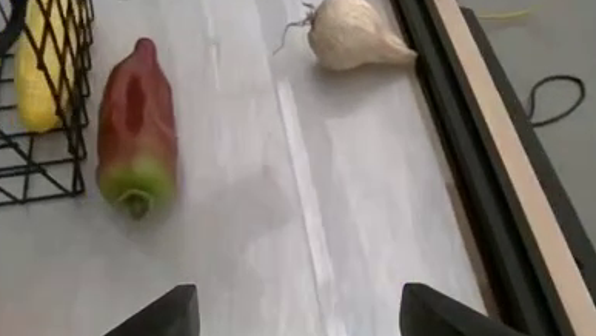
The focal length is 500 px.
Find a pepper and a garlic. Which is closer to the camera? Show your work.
Pepper: pixel (136, 119), depth ≈ 26.8 cm
Garlic: pixel (351, 37), depth ≈ 29.7 cm
Depths: 26.8 < 29.7
Answer: pepper
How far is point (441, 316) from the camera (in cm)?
8.7
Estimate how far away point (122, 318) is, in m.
0.249
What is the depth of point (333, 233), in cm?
26.8
